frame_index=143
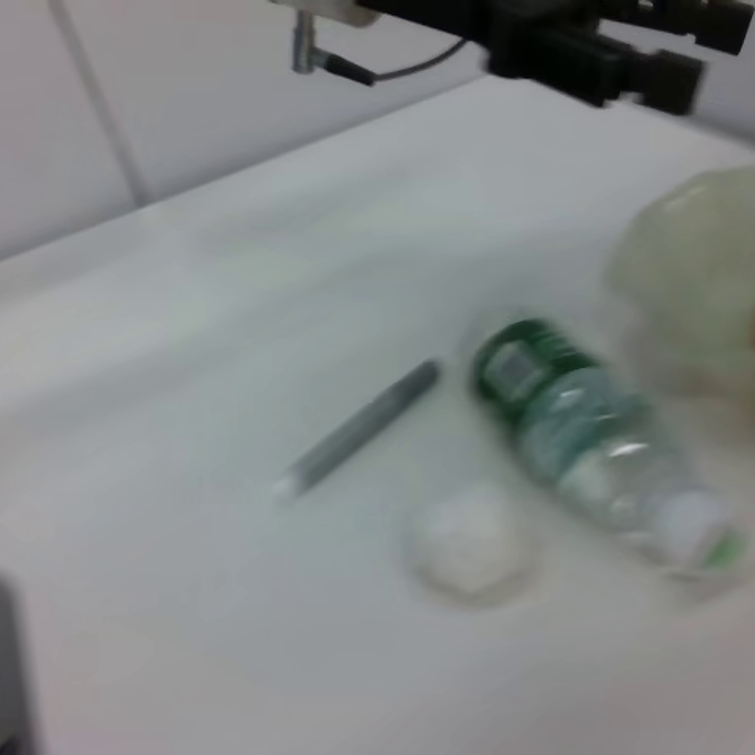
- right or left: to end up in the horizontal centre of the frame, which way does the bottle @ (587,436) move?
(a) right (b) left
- (b) left
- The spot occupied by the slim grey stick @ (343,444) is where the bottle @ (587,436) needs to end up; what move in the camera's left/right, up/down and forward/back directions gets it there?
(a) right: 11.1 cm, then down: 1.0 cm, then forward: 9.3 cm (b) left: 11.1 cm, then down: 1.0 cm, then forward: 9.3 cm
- (b) left: 11.1 cm, then down: 1.0 cm, then forward: 9.3 cm
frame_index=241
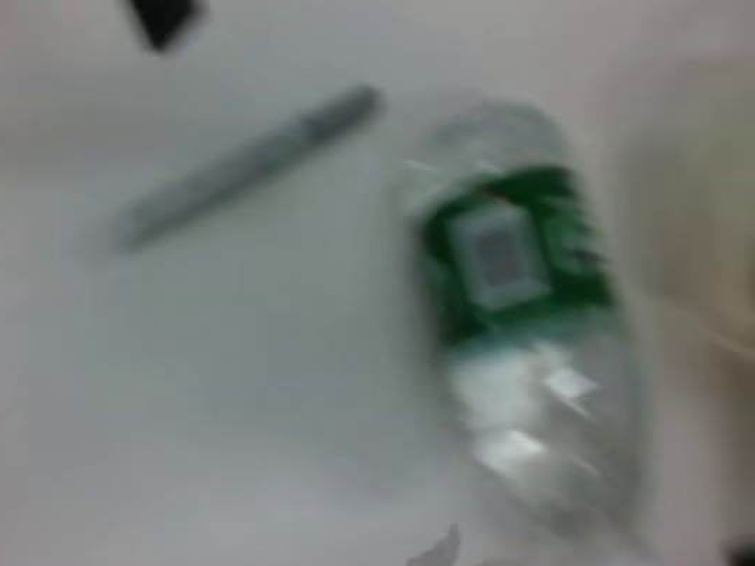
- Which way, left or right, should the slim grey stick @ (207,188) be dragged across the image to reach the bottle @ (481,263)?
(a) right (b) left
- (a) right
